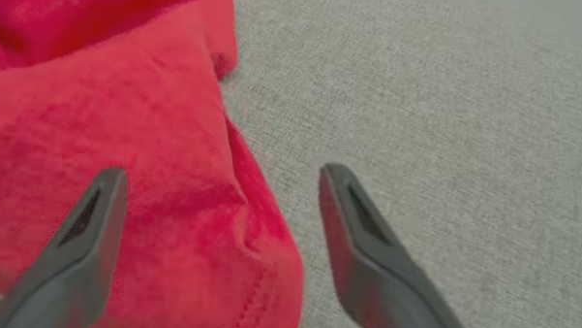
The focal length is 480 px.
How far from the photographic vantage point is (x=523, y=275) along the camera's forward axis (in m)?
0.18

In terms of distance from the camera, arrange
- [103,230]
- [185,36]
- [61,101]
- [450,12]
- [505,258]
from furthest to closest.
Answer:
[450,12], [505,258], [185,36], [61,101], [103,230]

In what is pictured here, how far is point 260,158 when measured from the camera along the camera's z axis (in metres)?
0.18

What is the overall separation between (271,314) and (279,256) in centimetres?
1.5

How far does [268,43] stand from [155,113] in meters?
0.11

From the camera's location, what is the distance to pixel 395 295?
3.09 inches

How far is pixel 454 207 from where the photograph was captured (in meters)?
0.19

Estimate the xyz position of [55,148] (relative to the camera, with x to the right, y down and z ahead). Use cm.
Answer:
(-6.3, -0.4, 12.1)

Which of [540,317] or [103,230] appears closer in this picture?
[103,230]

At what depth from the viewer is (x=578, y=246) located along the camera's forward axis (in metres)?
0.19

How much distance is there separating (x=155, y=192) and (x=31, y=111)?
0.132 ft

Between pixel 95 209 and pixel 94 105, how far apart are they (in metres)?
0.05

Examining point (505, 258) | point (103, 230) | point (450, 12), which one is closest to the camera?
point (103, 230)

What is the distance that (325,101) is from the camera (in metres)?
0.21

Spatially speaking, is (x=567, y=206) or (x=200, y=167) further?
(x=567, y=206)

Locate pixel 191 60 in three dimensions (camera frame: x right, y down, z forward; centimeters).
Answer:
(-3.1, -3.2, 14.4)

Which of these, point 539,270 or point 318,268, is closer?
point 318,268

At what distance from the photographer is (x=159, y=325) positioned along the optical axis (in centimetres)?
12.4

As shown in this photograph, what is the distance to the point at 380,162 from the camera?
0.19 metres

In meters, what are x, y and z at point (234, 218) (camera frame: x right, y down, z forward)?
(-0.016, 0.015, 0.133)

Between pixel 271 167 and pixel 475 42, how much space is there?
0.16m

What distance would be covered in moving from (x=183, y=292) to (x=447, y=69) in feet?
0.60

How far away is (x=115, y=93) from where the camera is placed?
0.13m
